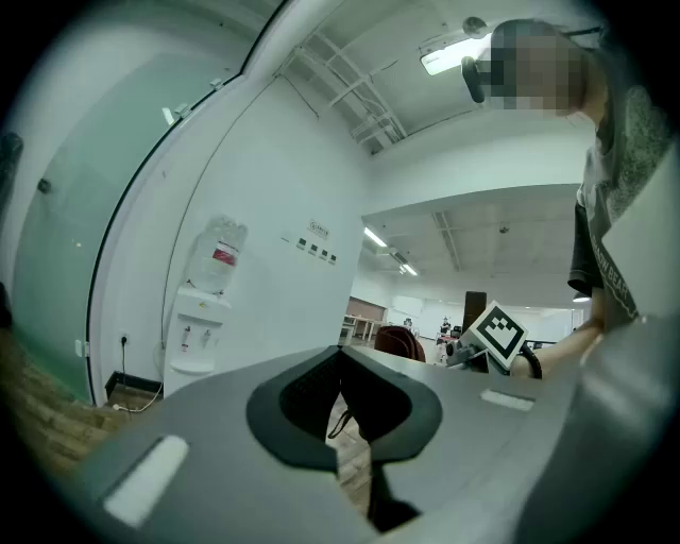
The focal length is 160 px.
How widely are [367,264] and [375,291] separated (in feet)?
3.070

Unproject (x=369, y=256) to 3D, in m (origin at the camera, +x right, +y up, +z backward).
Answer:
(0.859, 0.375, -4.681)

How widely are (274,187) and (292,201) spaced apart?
19.4 centimetres

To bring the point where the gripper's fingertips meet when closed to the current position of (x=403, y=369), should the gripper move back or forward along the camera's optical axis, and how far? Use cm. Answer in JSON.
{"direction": "back", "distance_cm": 3.6}

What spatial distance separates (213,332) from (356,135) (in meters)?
2.631

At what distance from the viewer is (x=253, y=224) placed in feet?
3.623

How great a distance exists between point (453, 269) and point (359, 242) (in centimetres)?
456.7

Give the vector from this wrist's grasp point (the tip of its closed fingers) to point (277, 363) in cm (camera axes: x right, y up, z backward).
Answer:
(-4.2, 0.2, 3.3)

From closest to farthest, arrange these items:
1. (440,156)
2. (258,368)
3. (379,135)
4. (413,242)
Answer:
(258,368), (440,156), (379,135), (413,242)

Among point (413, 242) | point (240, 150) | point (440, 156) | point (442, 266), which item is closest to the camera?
point (240, 150)

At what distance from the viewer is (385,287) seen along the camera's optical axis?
5017mm

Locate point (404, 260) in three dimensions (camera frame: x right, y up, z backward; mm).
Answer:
(1917, 252, -4604)

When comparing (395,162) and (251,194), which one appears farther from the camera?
(395,162)

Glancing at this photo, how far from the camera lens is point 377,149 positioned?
2089 millimetres

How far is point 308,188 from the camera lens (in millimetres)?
1420

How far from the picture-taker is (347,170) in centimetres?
177.8

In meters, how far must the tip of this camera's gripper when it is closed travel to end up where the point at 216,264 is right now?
0.923

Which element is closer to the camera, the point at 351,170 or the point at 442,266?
the point at 351,170

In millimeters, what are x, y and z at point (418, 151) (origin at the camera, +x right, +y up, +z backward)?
(959, 1454, -1603)

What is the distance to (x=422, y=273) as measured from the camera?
5135 mm

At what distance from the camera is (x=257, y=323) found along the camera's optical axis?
113.6 centimetres

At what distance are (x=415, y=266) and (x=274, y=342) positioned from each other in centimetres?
518.4

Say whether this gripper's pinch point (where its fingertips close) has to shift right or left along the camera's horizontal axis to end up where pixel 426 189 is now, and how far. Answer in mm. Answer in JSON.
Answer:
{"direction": "right", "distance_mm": 857}

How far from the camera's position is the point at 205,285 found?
71.9 cm

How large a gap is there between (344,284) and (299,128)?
1.736 metres

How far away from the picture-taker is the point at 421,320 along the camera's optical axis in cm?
490.4

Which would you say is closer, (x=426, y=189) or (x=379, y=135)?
(x=426, y=189)
